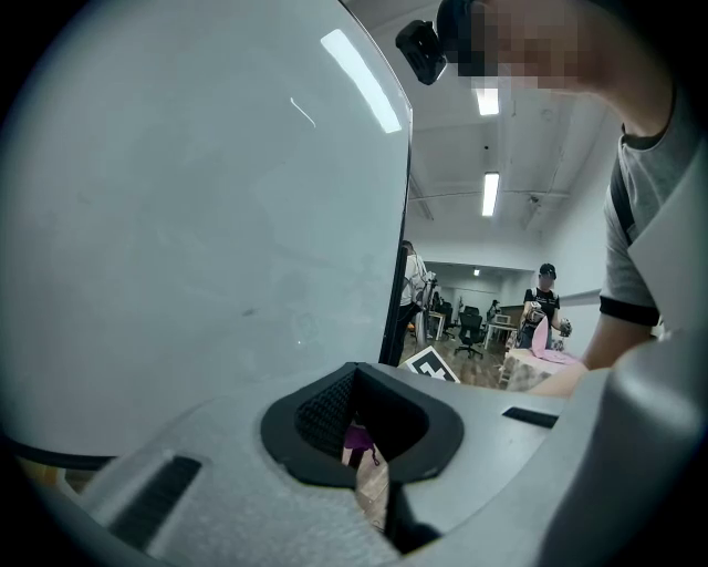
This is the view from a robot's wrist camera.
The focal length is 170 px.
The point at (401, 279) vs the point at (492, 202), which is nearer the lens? the point at (401, 279)
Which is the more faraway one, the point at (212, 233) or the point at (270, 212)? the point at (270, 212)
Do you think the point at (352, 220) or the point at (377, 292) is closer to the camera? the point at (352, 220)
